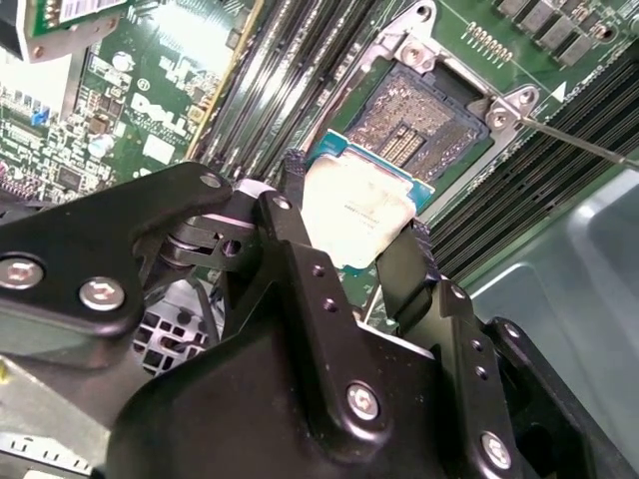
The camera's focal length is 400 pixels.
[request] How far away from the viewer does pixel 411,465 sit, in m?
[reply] Around 0.064 metres.
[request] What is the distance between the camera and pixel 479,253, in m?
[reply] Around 0.216 metres.
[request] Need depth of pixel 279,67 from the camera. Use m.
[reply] Around 0.161 metres.
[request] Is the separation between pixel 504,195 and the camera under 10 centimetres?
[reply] Nope.
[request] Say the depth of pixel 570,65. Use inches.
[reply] Around 5.8 inches.
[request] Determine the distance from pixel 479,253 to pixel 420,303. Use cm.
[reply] Around 11.0 centimetres.
